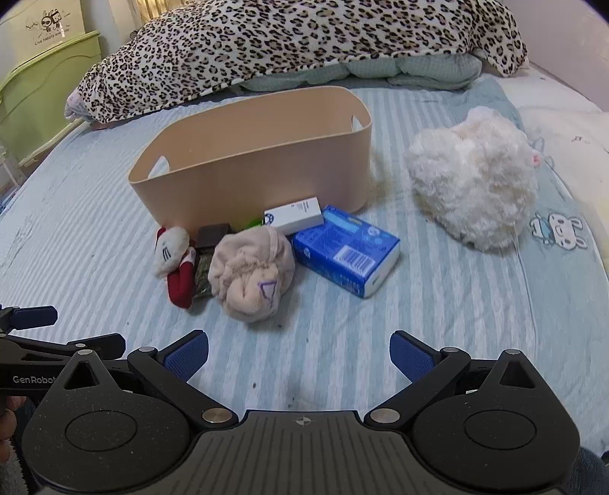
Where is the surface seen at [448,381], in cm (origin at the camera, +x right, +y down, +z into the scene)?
(4.2, 3.3, 7.0)

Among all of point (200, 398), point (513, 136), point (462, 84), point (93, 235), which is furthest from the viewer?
point (462, 84)

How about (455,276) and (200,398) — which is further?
(455,276)

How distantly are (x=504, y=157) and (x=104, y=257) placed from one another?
0.53 meters

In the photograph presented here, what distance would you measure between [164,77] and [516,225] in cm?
91.5

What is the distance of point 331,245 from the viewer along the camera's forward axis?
0.28 metres

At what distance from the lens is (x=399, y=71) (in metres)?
0.62

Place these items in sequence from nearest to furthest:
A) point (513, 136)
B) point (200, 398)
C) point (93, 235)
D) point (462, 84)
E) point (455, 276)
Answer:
point (200, 398) < point (513, 136) < point (455, 276) < point (93, 235) < point (462, 84)

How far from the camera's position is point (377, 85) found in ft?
2.12

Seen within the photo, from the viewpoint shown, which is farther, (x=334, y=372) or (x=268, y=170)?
(x=268, y=170)

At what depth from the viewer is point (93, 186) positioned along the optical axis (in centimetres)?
50.8

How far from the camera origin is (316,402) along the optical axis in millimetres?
224

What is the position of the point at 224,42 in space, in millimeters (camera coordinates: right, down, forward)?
(-203, -587, 551)

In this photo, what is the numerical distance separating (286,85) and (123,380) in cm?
80.8

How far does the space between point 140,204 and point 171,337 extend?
0.922 ft

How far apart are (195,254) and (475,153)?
1.075 ft

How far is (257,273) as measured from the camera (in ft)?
0.79

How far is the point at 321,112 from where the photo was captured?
401 mm

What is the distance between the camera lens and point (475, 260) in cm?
28.1

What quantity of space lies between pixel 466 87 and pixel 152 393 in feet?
2.99

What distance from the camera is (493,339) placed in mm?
224

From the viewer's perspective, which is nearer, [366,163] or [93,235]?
[366,163]

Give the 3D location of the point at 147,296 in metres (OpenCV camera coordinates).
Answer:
(-0.189, 0.034, 0.311)
